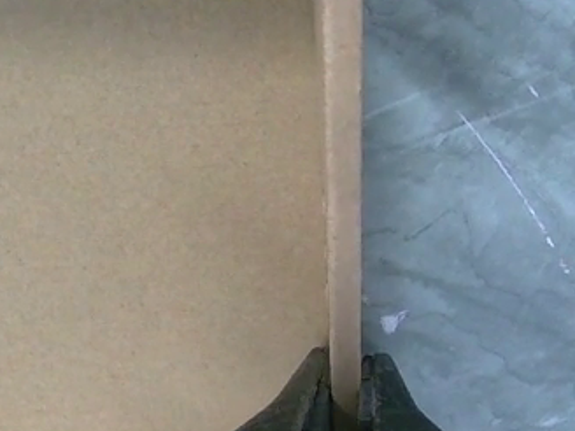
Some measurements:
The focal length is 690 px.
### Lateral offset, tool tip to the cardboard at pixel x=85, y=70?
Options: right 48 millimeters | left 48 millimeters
left 48 millimeters

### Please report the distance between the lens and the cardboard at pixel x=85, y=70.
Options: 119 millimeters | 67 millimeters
119 millimeters

